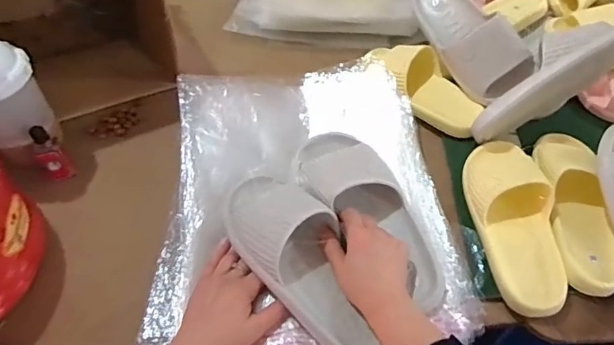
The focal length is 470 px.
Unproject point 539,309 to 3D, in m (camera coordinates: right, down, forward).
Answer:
(0.277, 0.162, 0.520)

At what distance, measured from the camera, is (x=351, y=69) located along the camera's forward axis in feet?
2.380

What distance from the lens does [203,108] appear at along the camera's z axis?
2.222ft

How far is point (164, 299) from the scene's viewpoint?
582 millimetres

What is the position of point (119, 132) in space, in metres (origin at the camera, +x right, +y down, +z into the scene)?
(-0.276, -0.061, 0.752)

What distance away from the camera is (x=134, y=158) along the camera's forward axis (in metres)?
0.704

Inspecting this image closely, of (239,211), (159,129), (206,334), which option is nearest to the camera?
(206,334)

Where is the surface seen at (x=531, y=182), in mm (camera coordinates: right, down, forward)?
(299, 14, 583)

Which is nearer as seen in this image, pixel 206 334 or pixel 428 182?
pixel 206 334

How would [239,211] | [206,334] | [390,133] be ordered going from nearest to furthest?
[206,334], [239,211], [390,133]

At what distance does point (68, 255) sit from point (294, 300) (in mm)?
291

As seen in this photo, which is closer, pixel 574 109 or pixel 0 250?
pixel 0 250

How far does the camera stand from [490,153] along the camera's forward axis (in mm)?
653

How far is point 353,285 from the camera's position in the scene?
52.3 centimetres

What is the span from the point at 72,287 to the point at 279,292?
257 mm

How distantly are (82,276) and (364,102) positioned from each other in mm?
435

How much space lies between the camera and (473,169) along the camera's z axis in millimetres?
638

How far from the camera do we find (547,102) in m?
0.675

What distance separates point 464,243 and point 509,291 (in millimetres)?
83

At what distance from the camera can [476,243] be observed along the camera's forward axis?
58.9cm

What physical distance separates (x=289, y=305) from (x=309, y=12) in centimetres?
58.5

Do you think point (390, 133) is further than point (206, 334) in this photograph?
Yes

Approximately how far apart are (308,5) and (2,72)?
20.31 inches
